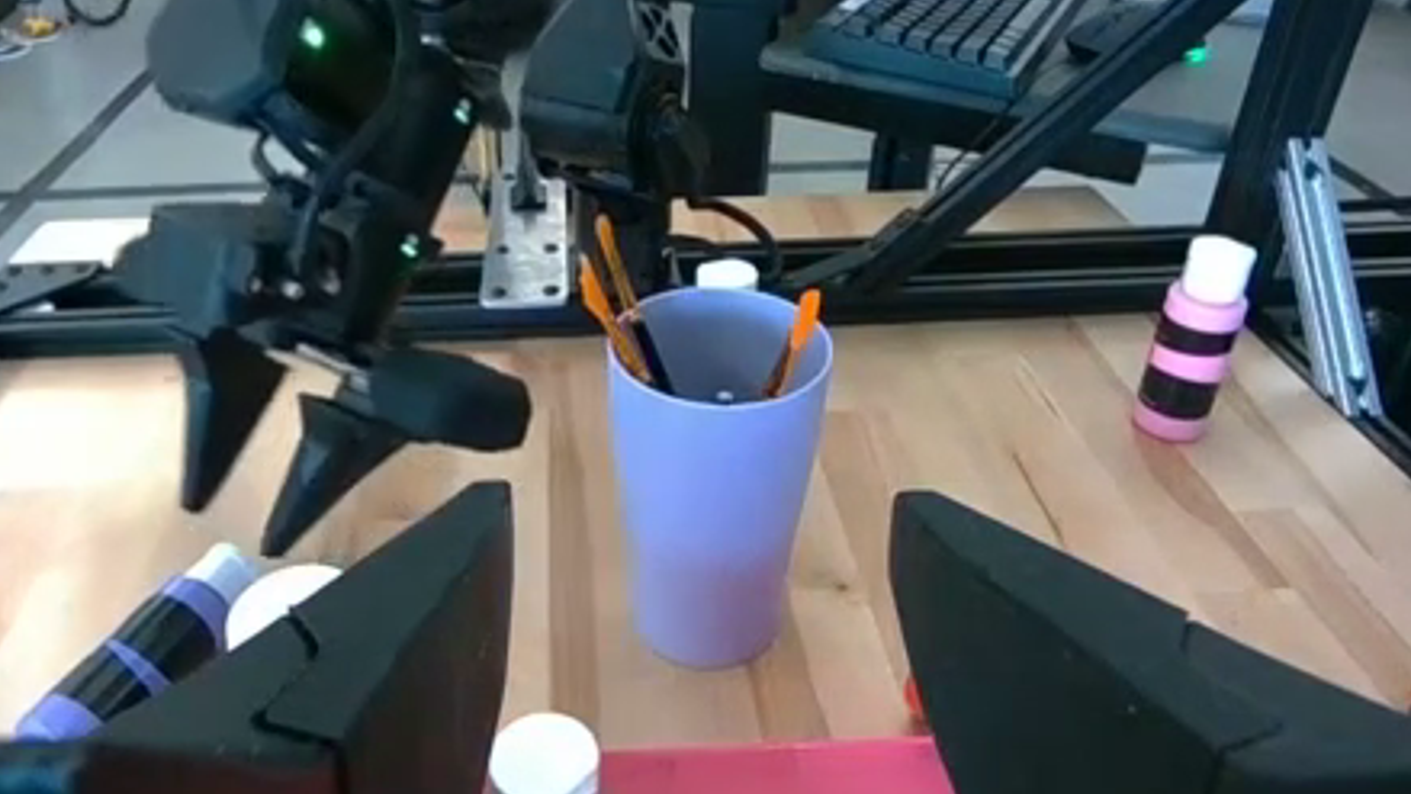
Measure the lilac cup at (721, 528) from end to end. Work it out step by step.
Actual span ~ 14.2 cm
Edges: (721, 290), (721, 667)
Apparent span = 667 - 290 = 377 px
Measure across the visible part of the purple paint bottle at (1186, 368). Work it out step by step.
Actual span ~ 10.1 cm
Edges: (1165, 439), (1227, 240)
Apparent span = sqrt((1227 - 1165)**2 + (439 - 240)**2) = 208 px
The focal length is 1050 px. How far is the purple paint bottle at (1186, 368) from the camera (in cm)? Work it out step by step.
Distance = focal length * actual span / apparent span = 1050 * 10.1 / 208 = 51.0 cm
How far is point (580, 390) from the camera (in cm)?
55.5
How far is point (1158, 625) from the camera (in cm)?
7.4
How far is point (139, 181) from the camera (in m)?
2.86
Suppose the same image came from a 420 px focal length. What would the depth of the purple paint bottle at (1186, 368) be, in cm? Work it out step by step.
Distance = focal length * actual span / apparent span = 420 * 10.1 / 208 = 20.4 cm
